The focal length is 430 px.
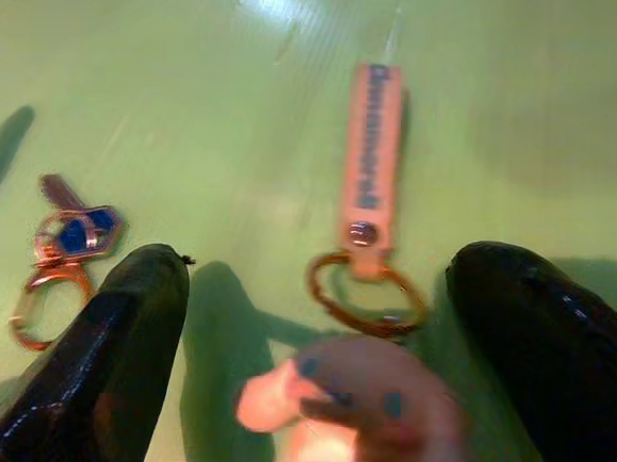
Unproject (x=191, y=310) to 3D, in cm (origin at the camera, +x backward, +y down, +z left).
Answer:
(-10.8, 2.0, 2.9)

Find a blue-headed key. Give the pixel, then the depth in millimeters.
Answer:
(75, 231), 119 millimeters

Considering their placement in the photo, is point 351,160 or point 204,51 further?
point 204,51

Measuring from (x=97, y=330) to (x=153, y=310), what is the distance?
0.01m

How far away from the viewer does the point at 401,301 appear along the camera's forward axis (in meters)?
0.10

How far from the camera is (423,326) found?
99 millimetres

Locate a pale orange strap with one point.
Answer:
(371, 153)

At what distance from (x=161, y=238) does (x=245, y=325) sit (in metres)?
0.04

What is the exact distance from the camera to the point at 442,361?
95mm

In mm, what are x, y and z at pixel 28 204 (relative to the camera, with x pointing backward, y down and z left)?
(-130, -8, 86)

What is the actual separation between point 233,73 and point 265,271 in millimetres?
77

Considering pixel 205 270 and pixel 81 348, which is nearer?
pixel 81 348

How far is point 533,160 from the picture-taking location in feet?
0.37

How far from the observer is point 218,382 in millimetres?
97

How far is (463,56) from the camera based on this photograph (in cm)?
13.3

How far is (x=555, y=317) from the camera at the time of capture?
7.1cm

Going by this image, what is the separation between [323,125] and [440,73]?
38 mm

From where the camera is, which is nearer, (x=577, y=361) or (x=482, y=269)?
(x=577, y=361)

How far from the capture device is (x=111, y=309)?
0.07m
